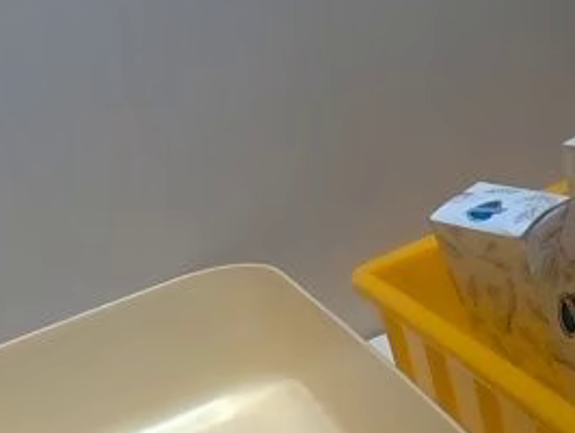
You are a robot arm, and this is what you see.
Operator: If I'm looking through this camera, how far away is the point at (27, 76)?
Robot: 445 mm.
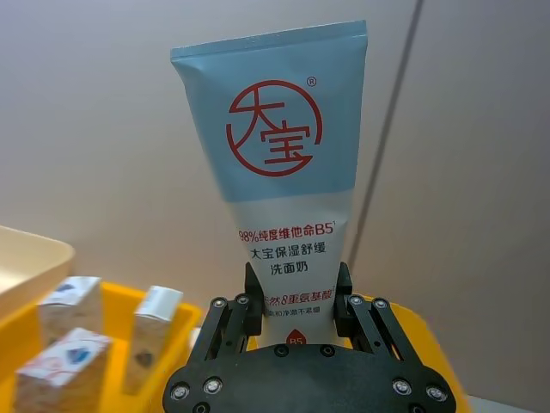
Operator: If I'm looking through this camera, how far away is the point at (177, 35)?
Robot: 425 mm.
